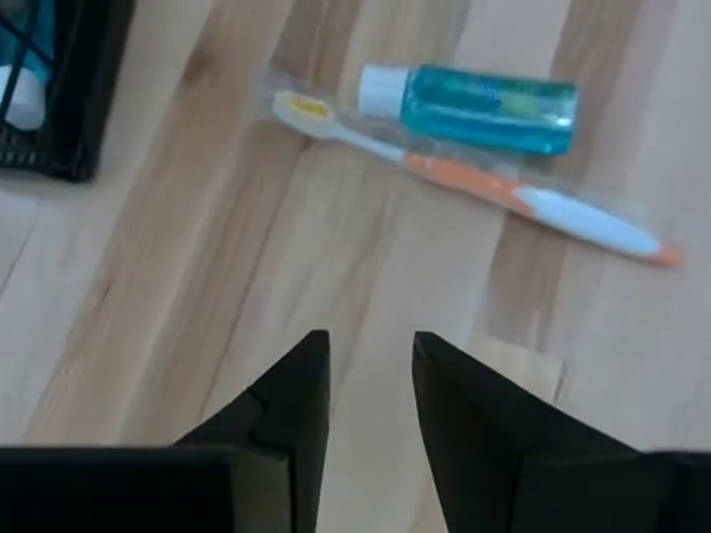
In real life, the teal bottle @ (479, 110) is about 9.0 centimeters long.
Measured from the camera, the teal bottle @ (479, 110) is 20.0 centimeters away.
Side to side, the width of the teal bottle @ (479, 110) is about 2.9 centimeters.
